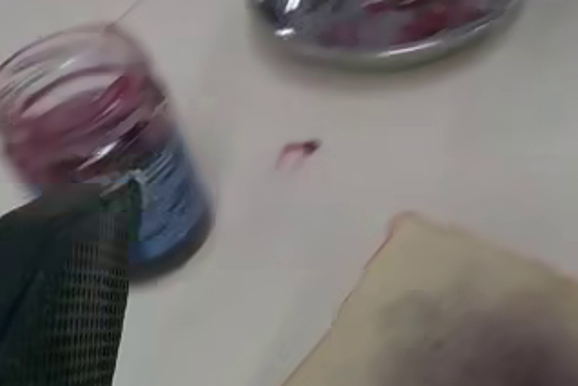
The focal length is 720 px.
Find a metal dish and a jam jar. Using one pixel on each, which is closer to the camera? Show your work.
Metal dish: at (337, 17), depth ≈ 35.7 cm
Jam jar: at (75, 106), depth ≈ 21.1 cm
Depths: 21.1 < 35.7
Answer: jam jar
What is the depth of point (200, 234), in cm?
26.3
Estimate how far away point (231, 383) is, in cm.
22.1
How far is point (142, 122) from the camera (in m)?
0.22
